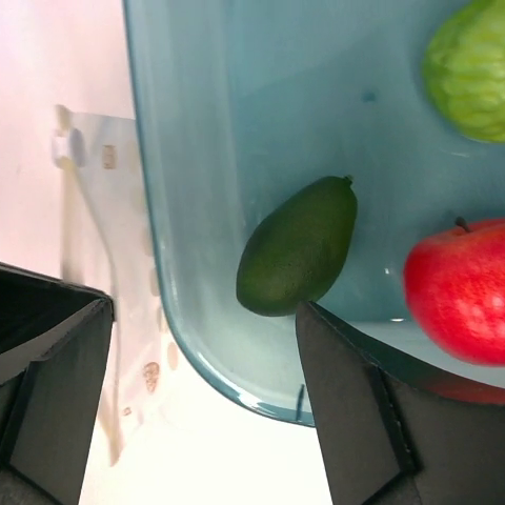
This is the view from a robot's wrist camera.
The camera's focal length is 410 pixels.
The breadth of the food located at (295, 253) is about 5.3 cm.
The object referred to as the food located at (295, 253) is roughly 9.8 cm long.
The straight-line distance between the food located at (295, 253) and the teal tray located at (264, 97) is 12.9 cm.
The distance from the camera to the teal tray comes out to 29.1 cm.
